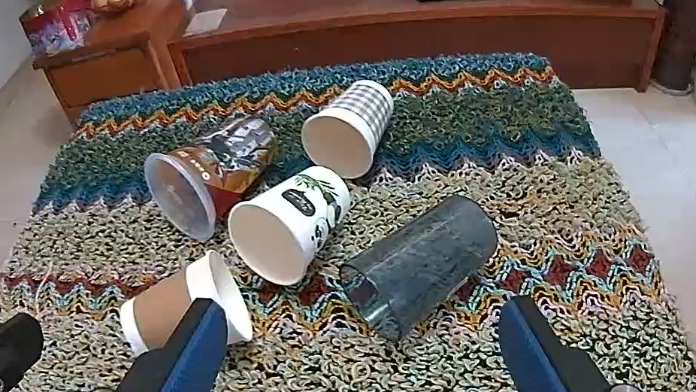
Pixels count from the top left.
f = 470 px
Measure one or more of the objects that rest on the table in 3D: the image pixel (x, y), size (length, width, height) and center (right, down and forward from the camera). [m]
- dark glass cup: [394, 284], [0.101, 0.075, 0.065], [0.049, 0.048, 0.329] m
- white paper cup: [276, 233], [0.096, 0.062, 0.077], [-0.035, 0.028, 0.353] m

